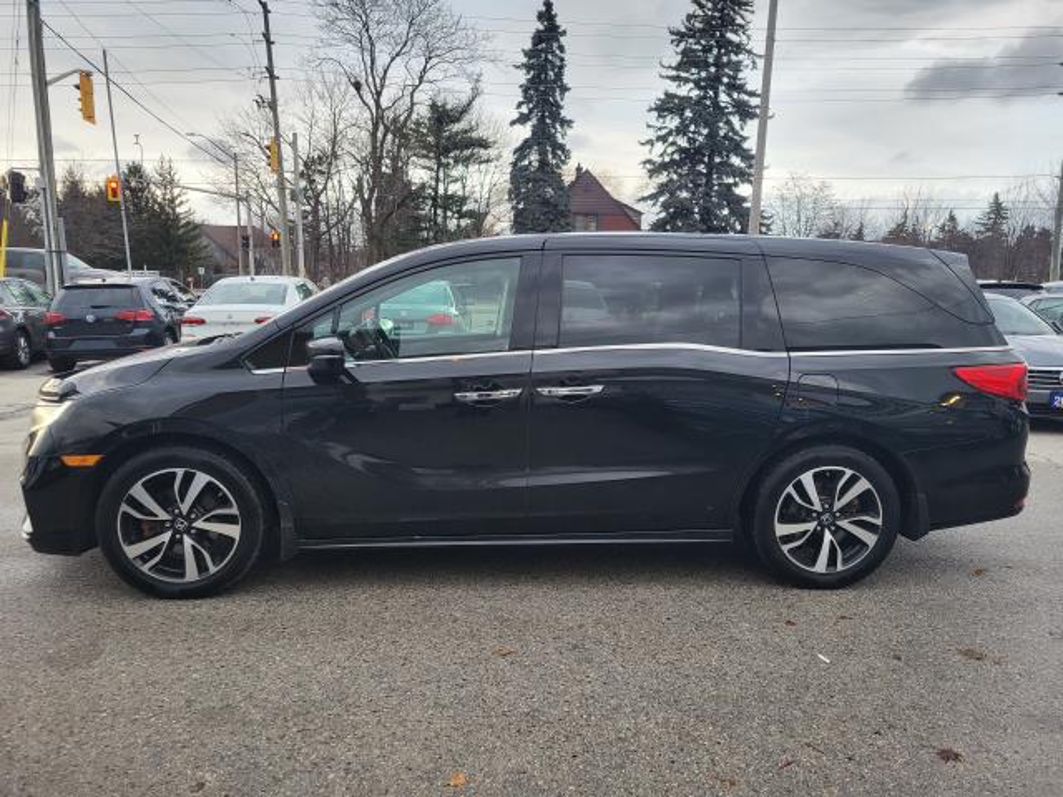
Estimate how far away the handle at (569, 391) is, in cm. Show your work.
Opposite edges: (535, 392), (603, 389)
True size ≈ 30.8 cm
Apparent size = sqrt((603 - 535)^2 + (392 - 389)^2) = 68 px
Focal length ≈ 800 px
Depth = focal length * true size / apparent size = 800 * 30.8 / 68 = 362.4 cm
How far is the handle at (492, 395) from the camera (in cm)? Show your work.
Opposite edges: (454, 398), (521, 393)
True size ≈ 30.2 cm
Apparent size = sqrt((521 - 454)^2 + (398 - 393)^2) = 67 px
Depth = focal length * true size / apparent size = 800 * 30.2 / 67 = 360.6 cm
